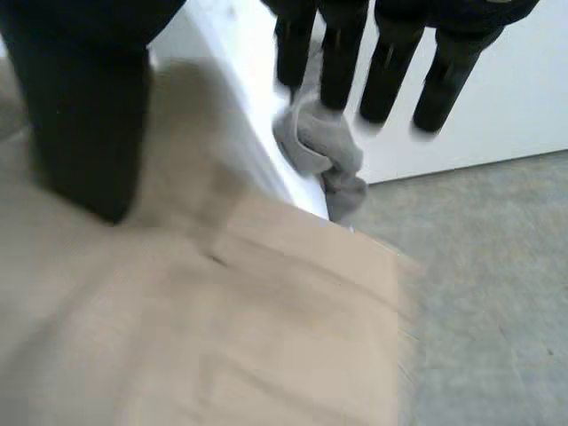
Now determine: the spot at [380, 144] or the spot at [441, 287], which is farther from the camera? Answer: spot at [380, 144]
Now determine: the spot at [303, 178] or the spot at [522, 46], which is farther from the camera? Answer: spot at [522, 46]
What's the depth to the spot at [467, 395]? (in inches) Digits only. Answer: 21.9
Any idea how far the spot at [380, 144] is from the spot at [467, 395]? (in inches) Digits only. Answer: 20.8
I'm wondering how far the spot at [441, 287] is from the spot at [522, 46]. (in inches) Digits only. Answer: 19.0
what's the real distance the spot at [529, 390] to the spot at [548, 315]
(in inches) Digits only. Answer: 5.2
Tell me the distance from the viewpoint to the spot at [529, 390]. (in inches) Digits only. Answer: 21.0
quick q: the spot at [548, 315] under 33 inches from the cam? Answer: yes
